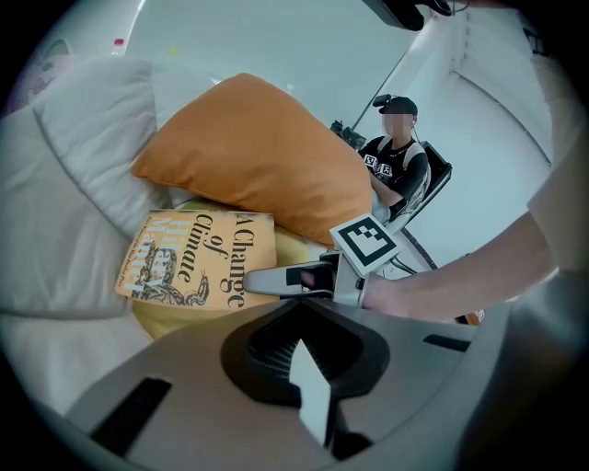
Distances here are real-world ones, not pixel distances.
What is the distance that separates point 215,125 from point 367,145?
0.92 metres

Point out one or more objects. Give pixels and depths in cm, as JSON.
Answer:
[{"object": "book", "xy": [198, 258], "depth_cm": 16.0}, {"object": "orange pillow", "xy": [266, 156], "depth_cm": 19.3}, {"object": "yellow cushion", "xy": [295, 247], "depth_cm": 27.2}, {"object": "person", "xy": [397, 160], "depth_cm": 60.7}]

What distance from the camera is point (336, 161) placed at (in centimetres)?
26.7

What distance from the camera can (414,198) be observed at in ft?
2.42

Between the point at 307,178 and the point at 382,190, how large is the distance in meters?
0.61

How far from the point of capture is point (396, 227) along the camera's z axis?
0.99 metres

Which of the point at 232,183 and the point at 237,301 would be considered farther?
the point at 232,183

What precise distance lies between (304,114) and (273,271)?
0.34m

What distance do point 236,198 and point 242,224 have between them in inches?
1.72

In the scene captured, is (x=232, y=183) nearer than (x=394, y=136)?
Yes

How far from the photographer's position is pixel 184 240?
0.16 meters

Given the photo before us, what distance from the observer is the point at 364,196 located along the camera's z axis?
1.015 feet

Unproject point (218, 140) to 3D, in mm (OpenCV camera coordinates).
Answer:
(-112, -137, 162)

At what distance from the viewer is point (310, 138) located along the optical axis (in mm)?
243

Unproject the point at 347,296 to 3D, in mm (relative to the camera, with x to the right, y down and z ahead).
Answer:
(48, 58, 119)

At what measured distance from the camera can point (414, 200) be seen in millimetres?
748

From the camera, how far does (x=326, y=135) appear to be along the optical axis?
10.88 inches

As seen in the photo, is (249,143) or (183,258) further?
(249,143)
